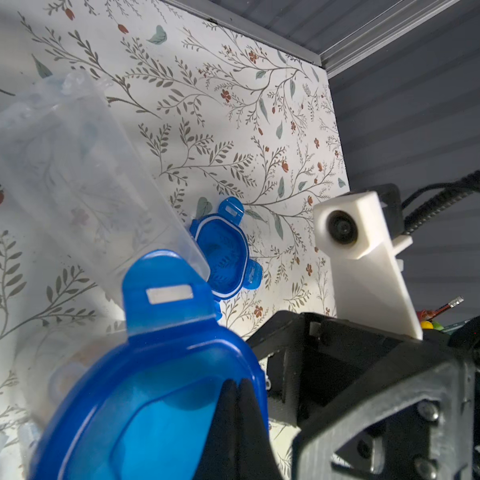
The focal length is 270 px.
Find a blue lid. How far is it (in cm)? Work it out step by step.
Location: (219, 237)
Opposite edges: (215, 213), (240, 288)
Apparent size = sqrt((240 - 215)^2 + (288 - 213)^2) = 79 px
Actual size ≈ 8.2 cm
Depth = focal length * actual size / apparent size = 270 * 8.2 / 79 = 28.0 cm
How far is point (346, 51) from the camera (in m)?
0.537
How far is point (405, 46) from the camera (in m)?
0.488
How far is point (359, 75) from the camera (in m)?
0.545
